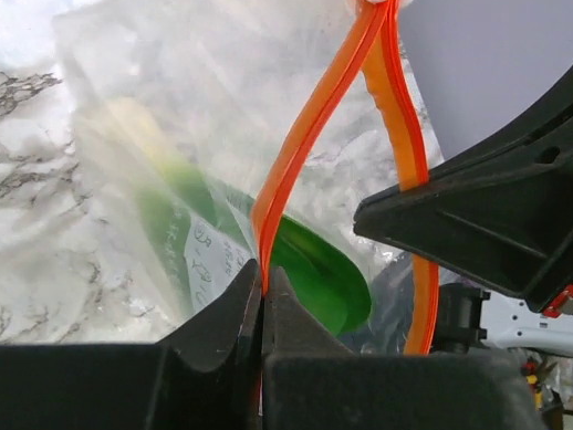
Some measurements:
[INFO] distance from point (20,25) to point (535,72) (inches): 26.5
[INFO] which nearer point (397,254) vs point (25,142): point (25,142)
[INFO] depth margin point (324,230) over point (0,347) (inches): 21.6
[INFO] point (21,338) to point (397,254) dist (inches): 20.0
